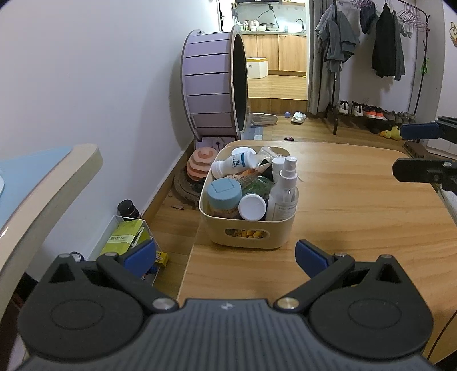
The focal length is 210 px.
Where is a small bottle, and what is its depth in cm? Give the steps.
Pixel: (283, 200)
Edges: (272, 187), (298, 192)
Apparent size = √((298 − 272)² + (192 − 187)²) = 26 px
Real size ≈ 3.4 cm
Distance = focal length × real size / apparent size = 210 × 3.4 / 26 = 27.5 cm
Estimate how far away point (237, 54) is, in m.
1.42
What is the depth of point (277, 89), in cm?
229.1
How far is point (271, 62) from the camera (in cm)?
297.9
